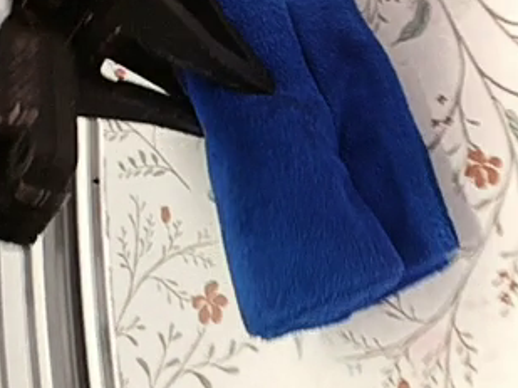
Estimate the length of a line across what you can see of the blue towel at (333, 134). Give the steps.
Actual size: about 8.0 cm
Opposite edges: (209, 165), (410, 116)
Apparent size = sqrt((410 - 209)^2 + (165 - 116)^2) = 207 px
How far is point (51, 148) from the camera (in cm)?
11.2
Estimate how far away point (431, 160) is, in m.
0.225
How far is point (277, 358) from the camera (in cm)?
23.9
